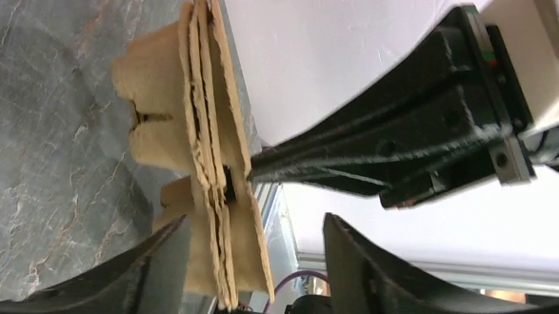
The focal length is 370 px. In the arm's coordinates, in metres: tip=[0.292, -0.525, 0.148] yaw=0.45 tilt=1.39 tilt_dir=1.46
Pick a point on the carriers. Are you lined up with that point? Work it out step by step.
Carriers: pixel (206, 153)
Spot straight below the gripper: (15, 224)
Error right in the image: about 0.031 m
Error up in the image: about 0.036 m
Image right, in the arm's axes = (cos(yaw), sin(yaw)) = (cos(0.45), sin(0.45)) = (0.900, 0.435)
Image up, in the arm's axes = (-sin(yaw), cos(yaw)) = (-0.435, 0.900)
Move = error right * image right + error up * image up = 0.031 * (0.900, 0.435) + 0.036 * (-0.435, 0.900) = (0.012, 0.046) m
Goal = tip + move = (0.292, -0.525) + (0.012, 0.046) = (0.304, -0.479) m
Distance to move = sqrt(0.012^2 + 0.046^2) = 0.048 m
Lined up (within 0.02 m)? 0.048 >= 0.02, so no
